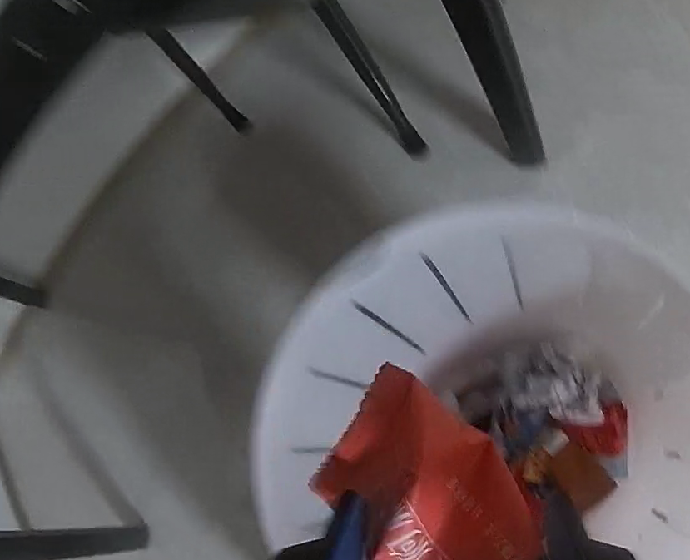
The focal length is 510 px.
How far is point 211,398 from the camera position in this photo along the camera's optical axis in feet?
3.098

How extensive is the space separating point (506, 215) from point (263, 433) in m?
0.160

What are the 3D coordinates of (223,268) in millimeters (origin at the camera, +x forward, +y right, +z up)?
(1013, -244, 29)

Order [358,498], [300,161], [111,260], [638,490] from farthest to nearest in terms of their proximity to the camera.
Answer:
[111,260]
[300,161]
[638,490]
[358,498]

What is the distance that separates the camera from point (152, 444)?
3.249 ft

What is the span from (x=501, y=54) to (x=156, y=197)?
0.891 meters

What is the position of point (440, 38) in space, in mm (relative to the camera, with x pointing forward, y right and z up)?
(953, 167, 497)

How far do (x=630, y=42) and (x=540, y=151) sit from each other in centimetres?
33.0

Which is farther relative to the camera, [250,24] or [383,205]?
[250,24]

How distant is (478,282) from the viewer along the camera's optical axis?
0.298 meters

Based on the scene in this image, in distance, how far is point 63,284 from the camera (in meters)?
1.282

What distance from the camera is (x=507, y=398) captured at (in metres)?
0.380

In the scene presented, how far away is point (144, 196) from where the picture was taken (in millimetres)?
1198

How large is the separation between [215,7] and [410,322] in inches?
18.61

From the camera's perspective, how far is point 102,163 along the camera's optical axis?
127.8 cm

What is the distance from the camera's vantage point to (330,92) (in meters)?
1.028

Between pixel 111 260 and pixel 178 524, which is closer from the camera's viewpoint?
pixel 178 524

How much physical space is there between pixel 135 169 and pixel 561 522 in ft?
4.440

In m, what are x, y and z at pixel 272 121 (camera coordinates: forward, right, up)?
(1.072, -0.165, 0.344)

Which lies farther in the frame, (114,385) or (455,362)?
(114,385)

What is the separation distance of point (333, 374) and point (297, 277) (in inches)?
25.47

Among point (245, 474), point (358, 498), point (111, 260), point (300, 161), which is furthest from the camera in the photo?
point (111, 260)

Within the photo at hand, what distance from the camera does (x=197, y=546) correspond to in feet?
2.896
